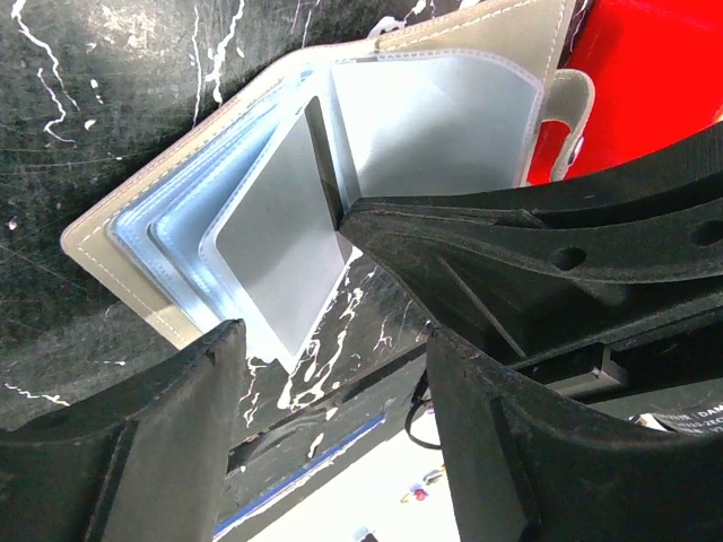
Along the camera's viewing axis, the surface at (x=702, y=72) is 21.8 centimetres out.
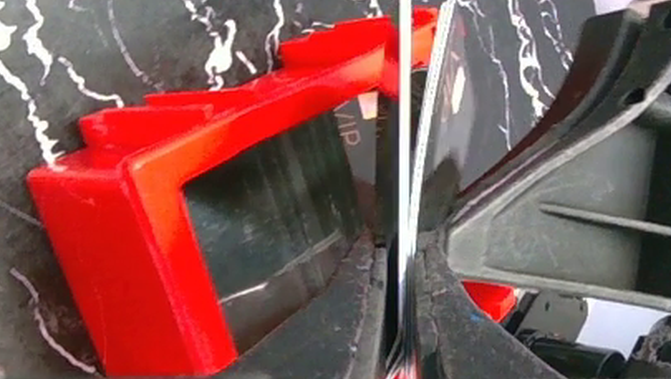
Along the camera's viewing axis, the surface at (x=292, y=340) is 9.3 centimetres out.
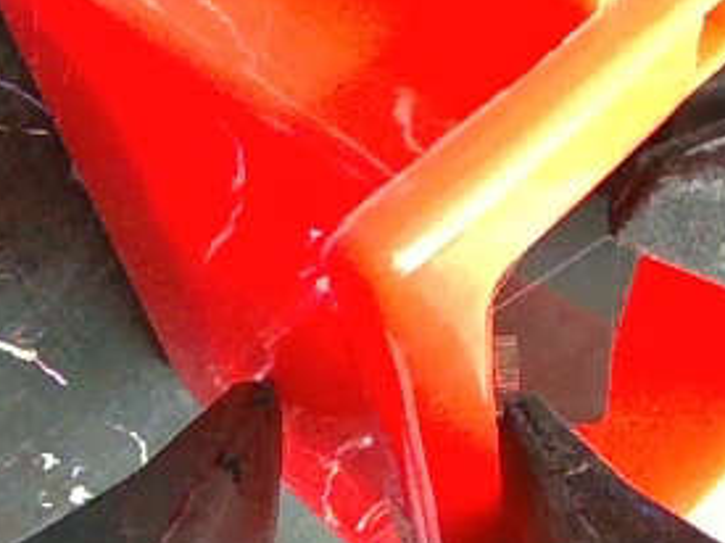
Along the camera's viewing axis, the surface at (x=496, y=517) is 11.4 centimetres out.
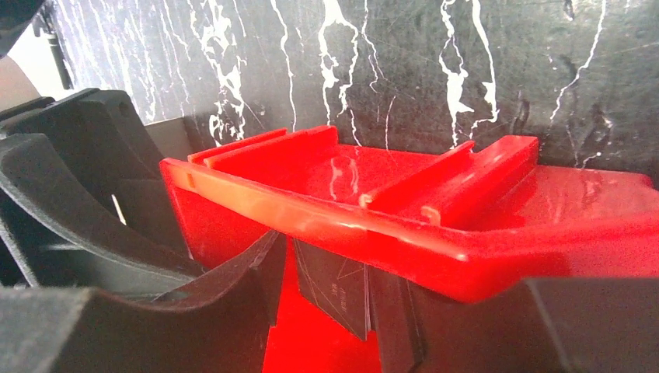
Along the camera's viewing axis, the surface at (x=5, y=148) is 10.3 centimetres out.
